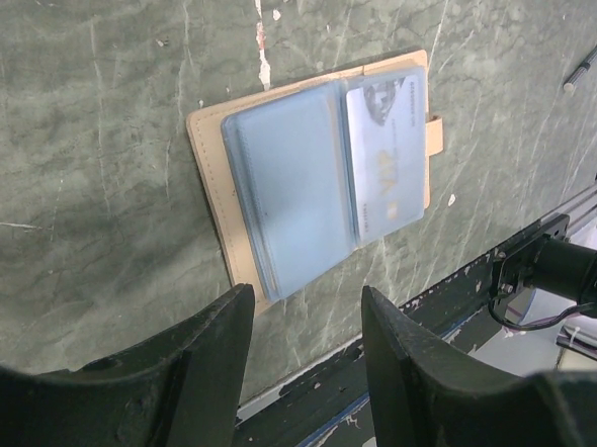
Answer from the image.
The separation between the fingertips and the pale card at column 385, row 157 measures 10.9 cm.
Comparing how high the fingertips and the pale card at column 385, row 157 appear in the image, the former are lower.
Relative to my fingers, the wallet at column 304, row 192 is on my left.
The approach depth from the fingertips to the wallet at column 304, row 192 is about 6.3 cm.
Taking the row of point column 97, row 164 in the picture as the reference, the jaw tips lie below it.
